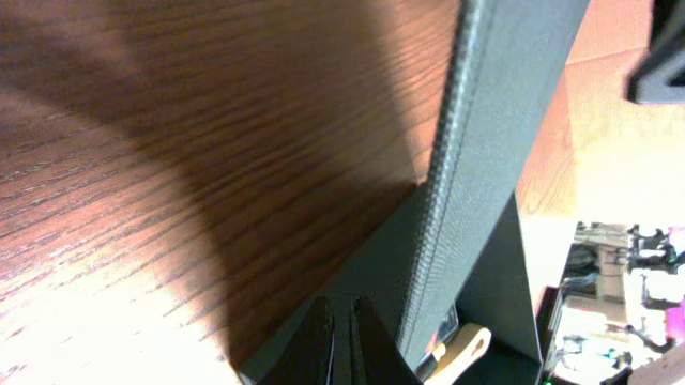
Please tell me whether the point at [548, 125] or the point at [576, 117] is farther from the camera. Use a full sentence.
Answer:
Ranking the point at [548, 125] and the point at [576, 117] by depth, the farther comes out as the point at [576, 117].
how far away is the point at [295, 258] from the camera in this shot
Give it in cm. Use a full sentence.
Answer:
The point at [295, 258] appears at a camera distance of 20.3 cm.
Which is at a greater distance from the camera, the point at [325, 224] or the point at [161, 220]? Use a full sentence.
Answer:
Ranking the point at [325, 224] and the point at [161, 220] by depth, the farther comes out as the point at [325, 224].
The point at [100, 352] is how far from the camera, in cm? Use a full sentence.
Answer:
The camera is separated from the point at [100, 352] by 13.1 cm.
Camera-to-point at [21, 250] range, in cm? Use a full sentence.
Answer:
In this image, the depth of the point at [21, 250] is roughly 11.5 cm.
